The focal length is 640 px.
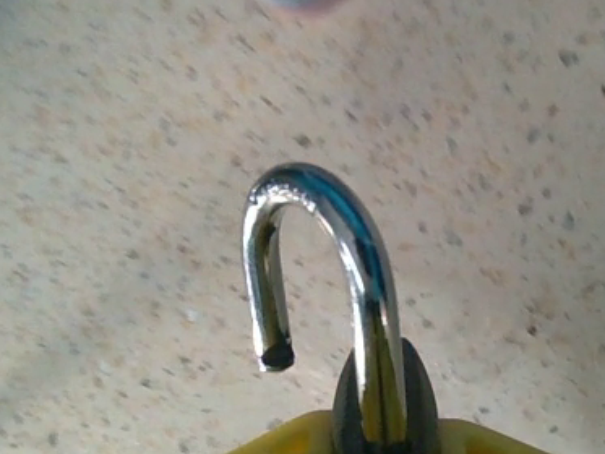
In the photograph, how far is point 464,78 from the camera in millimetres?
148

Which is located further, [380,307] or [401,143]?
[401,143]

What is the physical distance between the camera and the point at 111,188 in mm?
214

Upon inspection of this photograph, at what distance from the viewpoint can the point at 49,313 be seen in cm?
23.0

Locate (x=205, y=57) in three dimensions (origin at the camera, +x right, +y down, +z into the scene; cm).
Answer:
(-2.8, -5.1, 19.2)

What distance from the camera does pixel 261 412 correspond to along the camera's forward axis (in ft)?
0.591

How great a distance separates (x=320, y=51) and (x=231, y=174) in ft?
0.144

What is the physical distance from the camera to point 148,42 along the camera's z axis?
20.5 centimetres

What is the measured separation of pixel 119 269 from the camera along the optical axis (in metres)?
0.211

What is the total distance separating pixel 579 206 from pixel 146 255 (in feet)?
0.429

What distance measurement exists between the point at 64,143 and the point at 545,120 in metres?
0.163

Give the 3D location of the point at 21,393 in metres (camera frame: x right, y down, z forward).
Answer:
(-0.098, 0.059, 0.239)

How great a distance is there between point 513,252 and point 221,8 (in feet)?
0.365

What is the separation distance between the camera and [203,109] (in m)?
0.193

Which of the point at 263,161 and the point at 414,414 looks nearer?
the point at 414,414

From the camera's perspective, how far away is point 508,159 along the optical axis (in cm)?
14.2
